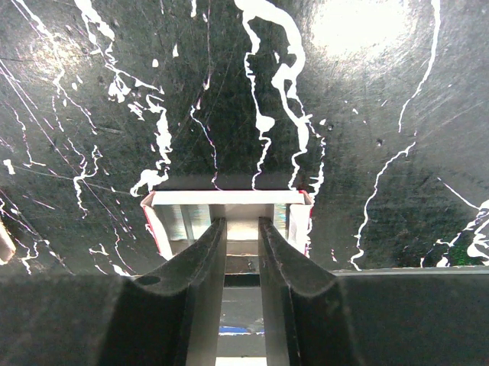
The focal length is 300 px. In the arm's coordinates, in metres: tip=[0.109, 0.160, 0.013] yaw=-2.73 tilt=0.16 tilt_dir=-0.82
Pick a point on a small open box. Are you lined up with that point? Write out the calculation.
Small open box: at (230, 200)
Going straight down, the gripper lands at: (241, 225)
Offset right in the picture ≈ -0.005 m
Offset up in the picture ≈ 0.021 m
Picture right, in the arm's axes = (cos(yaw), sin(yaw)) = (cos(-2.73), sin(-2.73)) = (-0.916, -0.400)
Picture up, in the arm's axes = (-sin(yaw), cos(yaw)) = (0.400, -0.916)
Move = offset right · picture right + offset up · picture up = -0.005 · (-0.916, -0.400) + 0.021 · (0.400, -0.916) = (0.013, -0.017) m
Target = tip + move = (0.109, 0.160) + (0.013, -0.017) = (0.122, 0.143) m
Distance to move = √(0.013² + (-0.017)²) = 0.021 m
Lined up (within 0.02 m)? 0.021 ≥ 0.02, so no
